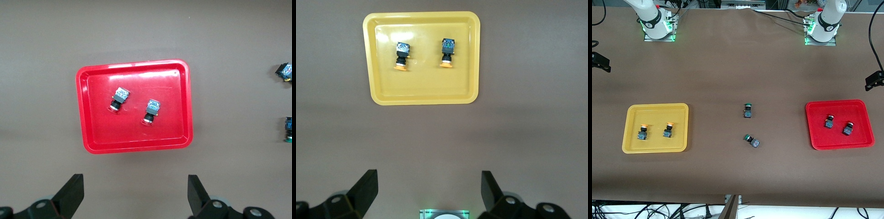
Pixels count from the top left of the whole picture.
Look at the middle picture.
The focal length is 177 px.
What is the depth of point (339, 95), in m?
0.577
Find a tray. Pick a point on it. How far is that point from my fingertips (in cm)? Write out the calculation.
Where the fingertips would meet: at (431, 174), depth ≈ 16.4 cm
Tray: at (371, 87), depth ≈ 54.2 cm
Forward = object depth - fingertip depth = 54.2 - 16.4 = 37.8 cm
Right of the fingertips ≈ -21.0 cm
Down from the fingertips ≈ -13.0 cm
Straight-line distance = √(forward² + right² + down²) = √(37.8² + (-21.0)² + (-13.0)²) = 45.2 cm
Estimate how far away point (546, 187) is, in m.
0.661
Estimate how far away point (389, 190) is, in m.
0.662
